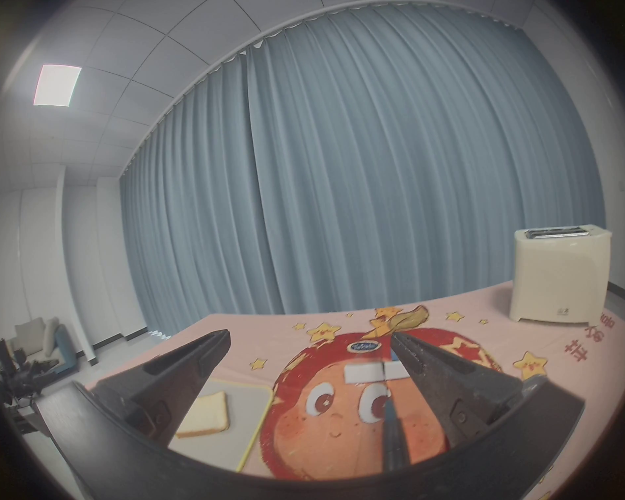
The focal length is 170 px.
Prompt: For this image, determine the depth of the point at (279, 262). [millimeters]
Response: 1038 mm.

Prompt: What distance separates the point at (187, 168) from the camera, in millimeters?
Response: 1247 mm.

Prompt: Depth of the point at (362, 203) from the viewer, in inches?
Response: 35.1 in.

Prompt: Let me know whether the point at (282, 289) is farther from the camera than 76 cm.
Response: Yes.

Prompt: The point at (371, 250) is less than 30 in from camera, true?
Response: No.

